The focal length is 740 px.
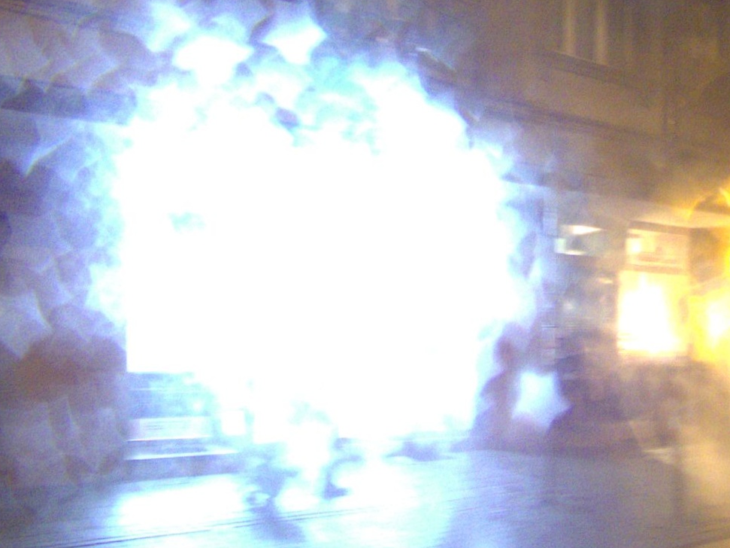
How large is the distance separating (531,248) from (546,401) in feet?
11.8

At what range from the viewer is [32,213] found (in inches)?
265

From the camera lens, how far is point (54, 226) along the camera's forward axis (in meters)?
6.81

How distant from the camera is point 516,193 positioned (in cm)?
924

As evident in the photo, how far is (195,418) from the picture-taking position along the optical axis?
8215 mm

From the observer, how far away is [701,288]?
11.3 metres

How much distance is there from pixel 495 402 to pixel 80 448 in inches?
194

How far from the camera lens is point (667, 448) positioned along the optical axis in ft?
19.2

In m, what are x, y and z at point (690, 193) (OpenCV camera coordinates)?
(4.24, -0.99, 9.70)

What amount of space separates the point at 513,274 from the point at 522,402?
159 cm

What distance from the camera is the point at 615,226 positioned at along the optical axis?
10479 mm

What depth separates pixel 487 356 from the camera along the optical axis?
363 inches

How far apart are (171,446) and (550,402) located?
13.3 feet

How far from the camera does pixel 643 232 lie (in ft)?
38.6

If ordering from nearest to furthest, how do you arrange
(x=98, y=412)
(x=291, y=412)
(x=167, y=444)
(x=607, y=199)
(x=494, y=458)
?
(x=291, y=412) → (x=98, y=412) → (x=167, y=444) → (x=494, y=458) → (x=607, y=199)

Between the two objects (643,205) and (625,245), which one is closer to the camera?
(643,205)

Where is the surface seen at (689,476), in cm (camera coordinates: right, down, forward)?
(310, 186, 696)

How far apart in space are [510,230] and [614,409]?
302 centimetres

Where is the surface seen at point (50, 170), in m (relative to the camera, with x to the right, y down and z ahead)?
(-2.86, -0.89, 6.82)

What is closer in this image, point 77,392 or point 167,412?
point 77,392

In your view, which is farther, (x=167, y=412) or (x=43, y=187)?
(x=167, y=412)

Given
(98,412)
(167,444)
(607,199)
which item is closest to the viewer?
(98,412)

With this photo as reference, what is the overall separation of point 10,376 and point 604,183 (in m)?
6.73
